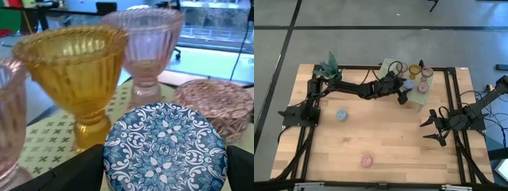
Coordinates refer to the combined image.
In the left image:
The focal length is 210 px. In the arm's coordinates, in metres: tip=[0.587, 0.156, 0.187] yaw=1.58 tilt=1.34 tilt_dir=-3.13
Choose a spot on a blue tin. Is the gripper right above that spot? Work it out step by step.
Blue tin: at (164, 161)
Spot straight below the gripper: (164, 154)
Offset right in the picture ≈ -0.001 m
Offset up in the picture ≈ -0.010 m
Picture right, in the arm's axes = (cos(yaw), sin(yaw)) = (cos(1.58), sin(1.58)) = (-0.009, 1.000)
Picture up, in the arm's axes = (-sin(yaw), cos(yaw)) = (-1.000, -0.009)
Move = offset right · picture right + offset up · picture up = -0.001 · (-0.009, 1.000) + (-0.010) · (-1.000, -0.009) = (0.010, -0.001) m
Target = tip + move = (0.587, 0.156) + (0.010, -0.001) = (0.597, 0.155) m
Length of the move = √(0.010² + (-0.001)²) = 0.010 m
Lined up (within 0.02 m)? 0.010 < 0.02, so yes
